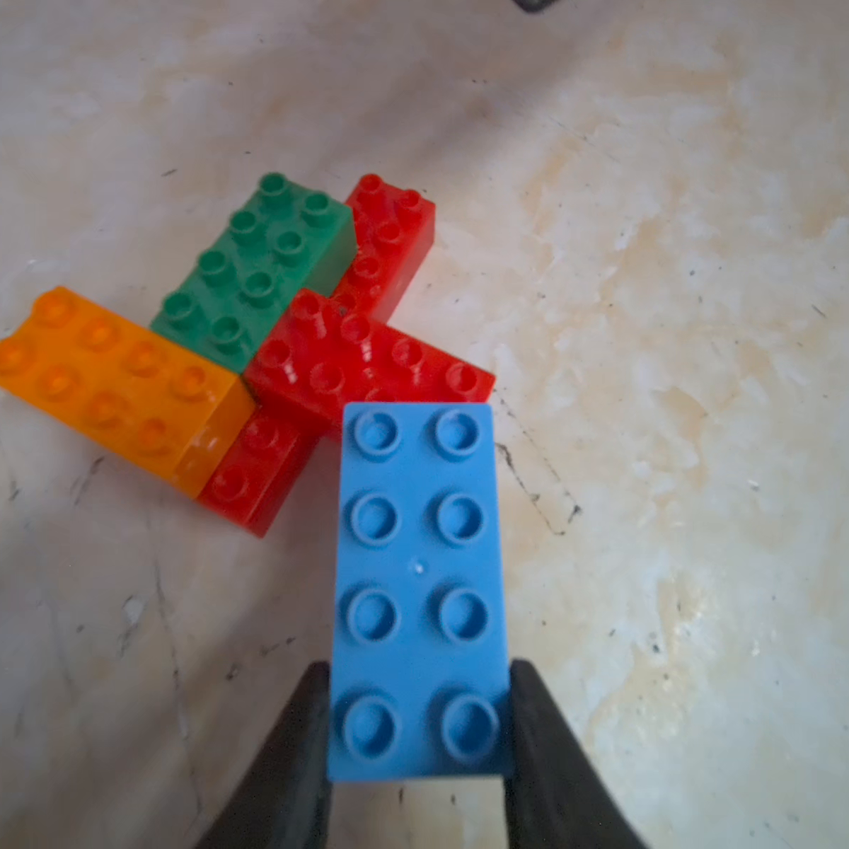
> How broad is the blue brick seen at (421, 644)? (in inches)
1.2 in.
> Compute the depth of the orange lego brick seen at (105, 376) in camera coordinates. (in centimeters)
12.7 cm.
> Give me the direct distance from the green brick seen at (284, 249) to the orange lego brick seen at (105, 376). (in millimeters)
59 mm.
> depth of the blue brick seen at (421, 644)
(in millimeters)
83 mm.
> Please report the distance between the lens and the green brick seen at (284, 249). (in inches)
5.6 in.
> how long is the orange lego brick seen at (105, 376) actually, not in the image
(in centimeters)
6.5 cm.
